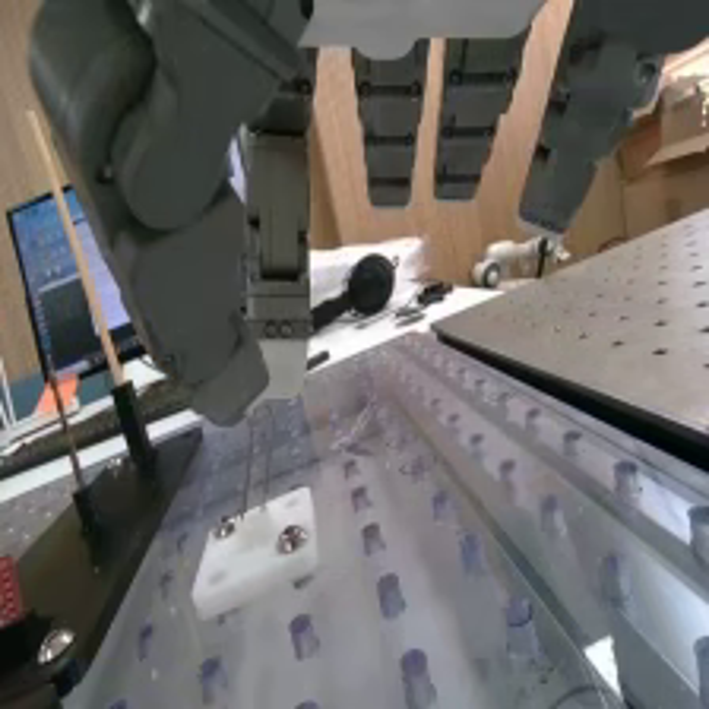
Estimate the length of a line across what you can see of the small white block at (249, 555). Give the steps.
Real span ≈ 4.0 cm
Edge pixels: (196, 577), (313, 529)
Span in pixels = √((313 − 196)² + (577 − 529)²) = 126 px
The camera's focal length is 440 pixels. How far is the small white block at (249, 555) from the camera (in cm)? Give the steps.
Distance from the camera = focal length × real span / span in pixels = 440 × 4.0 / 126 = 14.0 cm
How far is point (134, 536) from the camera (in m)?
0.18
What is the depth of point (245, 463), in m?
0.24
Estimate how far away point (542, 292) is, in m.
0.35
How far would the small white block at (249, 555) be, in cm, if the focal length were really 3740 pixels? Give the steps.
Distance from the camera = focal length × real span / span in pixels = 3740 × 4.0 / 126 = 118.7 cm
